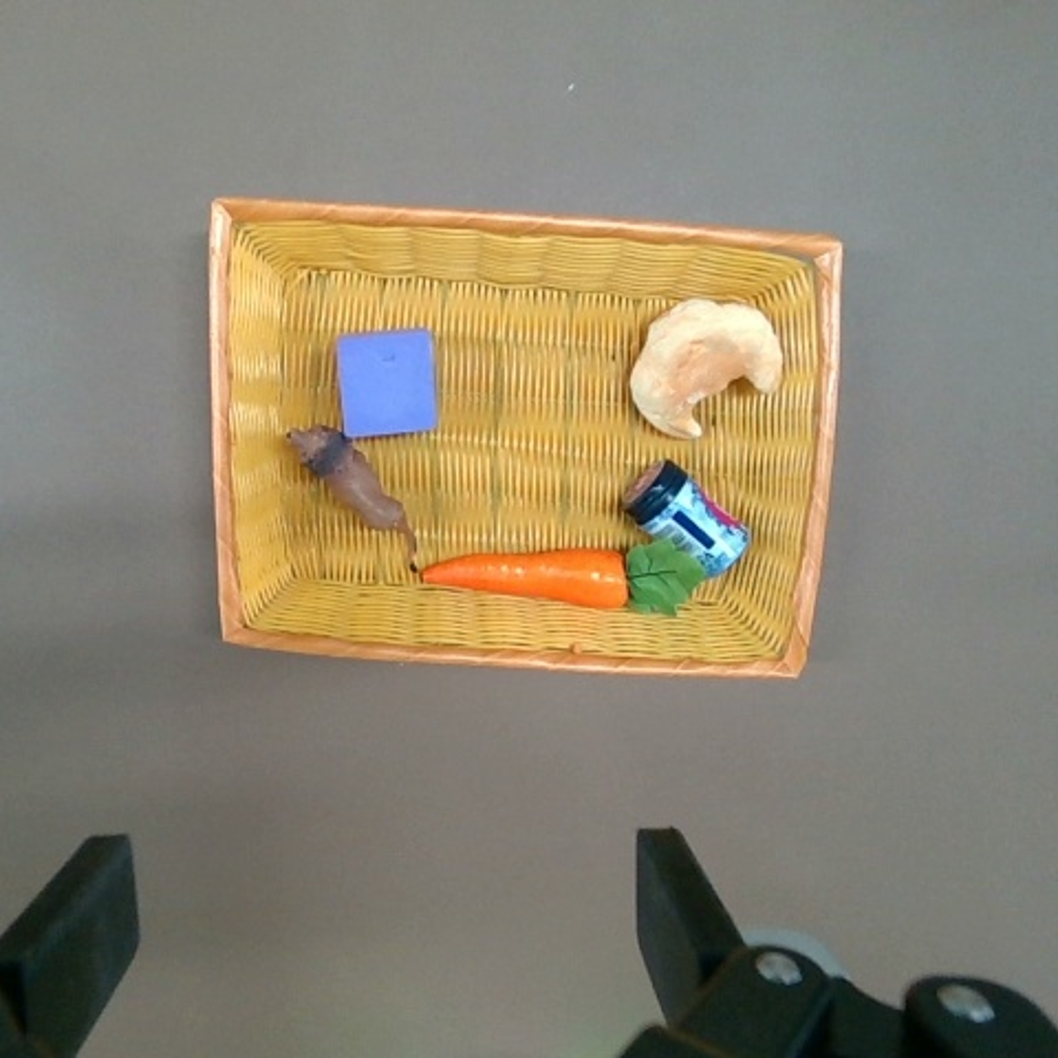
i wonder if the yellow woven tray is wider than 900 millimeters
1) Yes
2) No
2
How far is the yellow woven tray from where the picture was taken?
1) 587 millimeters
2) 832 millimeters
1
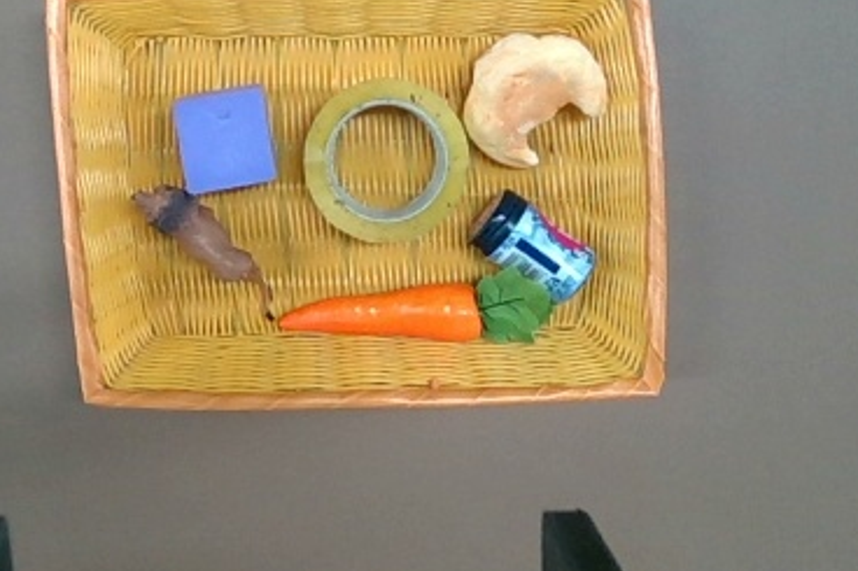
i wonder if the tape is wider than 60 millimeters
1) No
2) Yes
2
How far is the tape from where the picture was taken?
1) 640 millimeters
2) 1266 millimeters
1
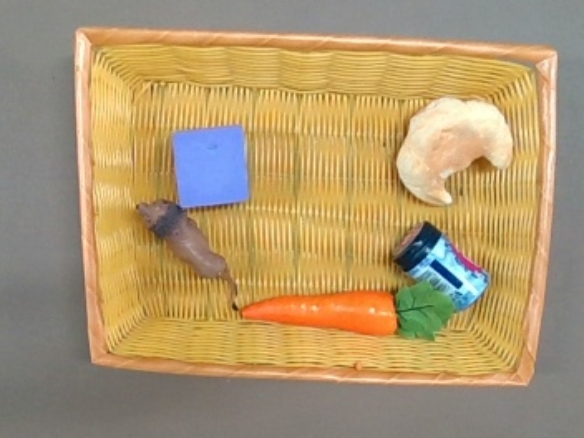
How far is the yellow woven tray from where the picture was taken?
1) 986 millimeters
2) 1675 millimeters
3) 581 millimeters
3
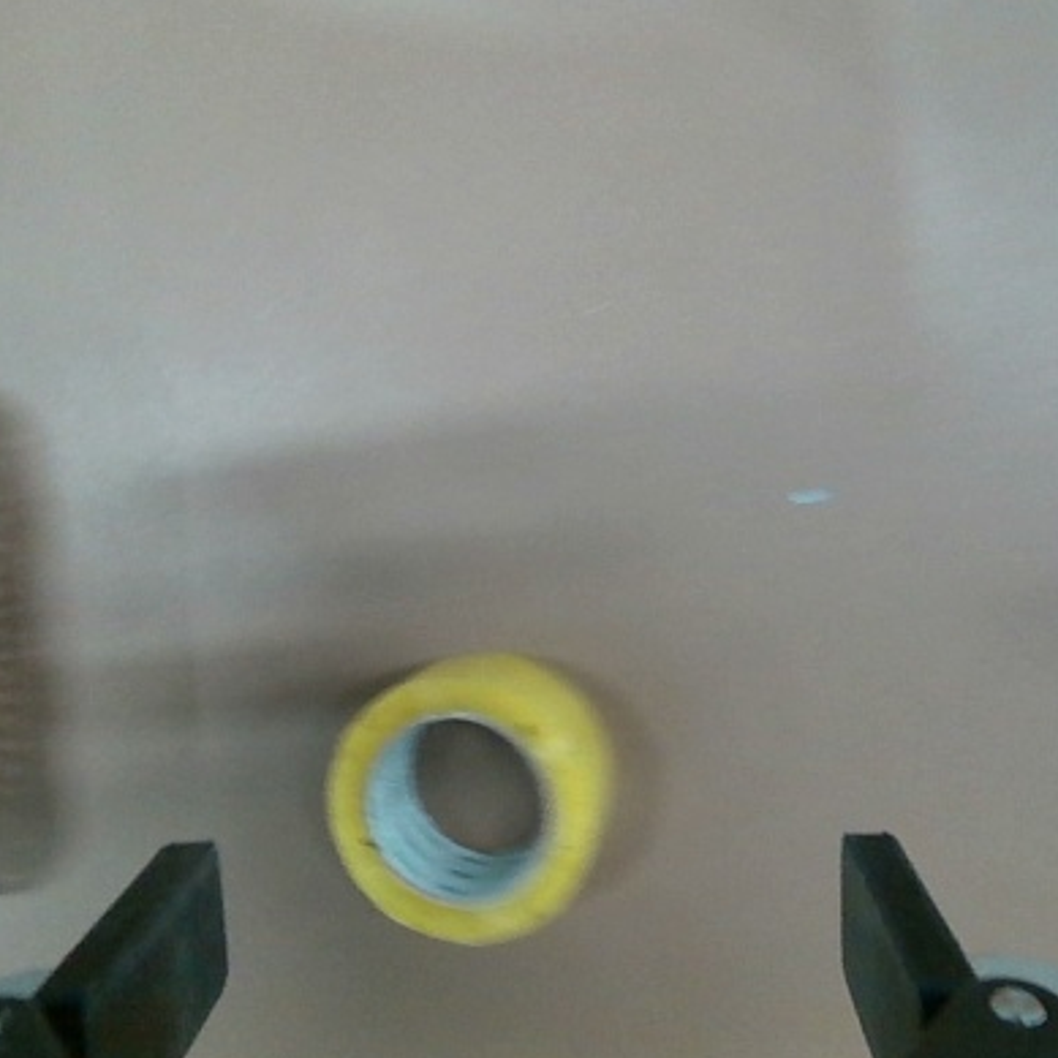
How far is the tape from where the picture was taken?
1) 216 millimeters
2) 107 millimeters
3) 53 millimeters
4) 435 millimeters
4
